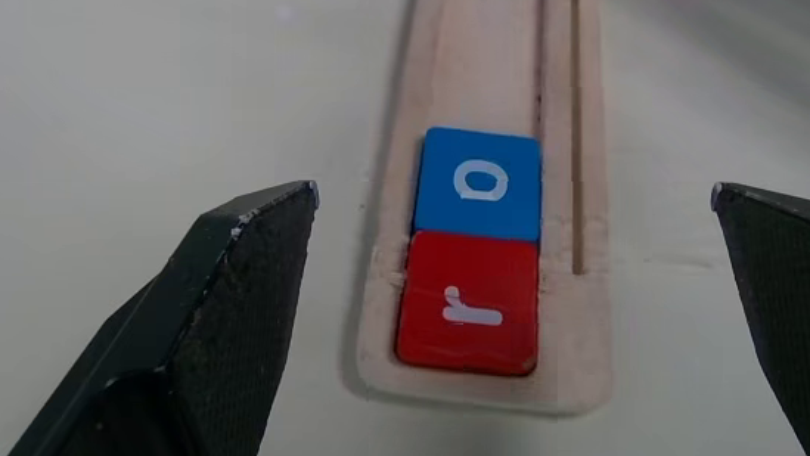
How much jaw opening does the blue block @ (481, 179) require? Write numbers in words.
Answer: Three centimetres.
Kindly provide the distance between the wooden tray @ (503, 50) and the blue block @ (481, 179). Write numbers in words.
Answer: Five centimetres.
